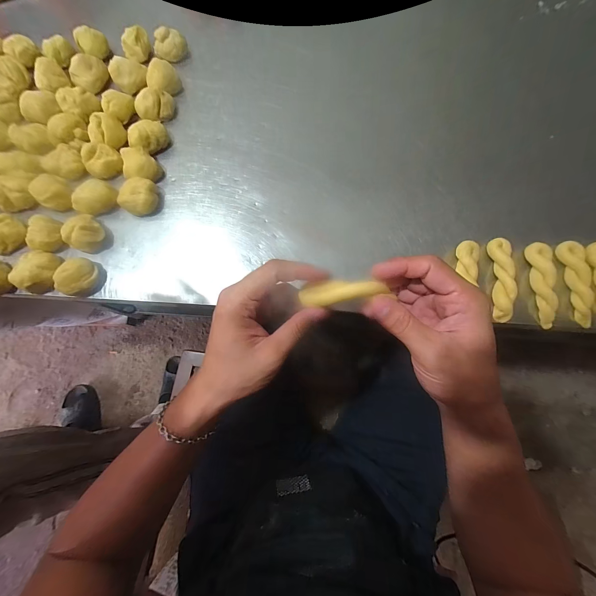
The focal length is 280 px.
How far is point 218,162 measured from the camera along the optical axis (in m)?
0.37

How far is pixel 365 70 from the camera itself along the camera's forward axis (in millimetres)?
404

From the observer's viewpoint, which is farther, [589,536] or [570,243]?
[589,536]

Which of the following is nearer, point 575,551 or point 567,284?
point 567,284

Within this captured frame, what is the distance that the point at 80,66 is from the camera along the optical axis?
36.7cm

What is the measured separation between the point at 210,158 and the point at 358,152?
20.3cm

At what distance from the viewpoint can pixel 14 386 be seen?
1.01 metres

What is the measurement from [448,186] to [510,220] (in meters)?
0.09

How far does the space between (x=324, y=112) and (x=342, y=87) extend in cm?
4.8

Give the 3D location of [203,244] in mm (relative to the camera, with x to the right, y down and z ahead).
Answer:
(-118, -66, 342)

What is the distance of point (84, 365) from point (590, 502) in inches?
75.51

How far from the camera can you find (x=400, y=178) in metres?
0.37

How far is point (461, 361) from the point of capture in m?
0.21

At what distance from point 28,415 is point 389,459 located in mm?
1299

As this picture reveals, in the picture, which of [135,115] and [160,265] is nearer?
[160,265]

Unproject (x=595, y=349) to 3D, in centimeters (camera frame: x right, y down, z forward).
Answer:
(107.5, 18.5, 99.5)

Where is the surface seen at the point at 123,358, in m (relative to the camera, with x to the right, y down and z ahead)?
(-0.678, 0.234, 1.068)

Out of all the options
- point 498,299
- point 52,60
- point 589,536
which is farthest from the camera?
point 589,536

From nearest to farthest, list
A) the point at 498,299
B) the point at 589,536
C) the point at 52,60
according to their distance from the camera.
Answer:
the point at 498,299
the point at 52,60
the point at 589,536

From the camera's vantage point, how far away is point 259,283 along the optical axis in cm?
22.6

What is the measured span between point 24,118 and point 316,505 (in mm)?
665

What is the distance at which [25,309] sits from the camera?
2.437ft

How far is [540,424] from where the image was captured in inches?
41.01
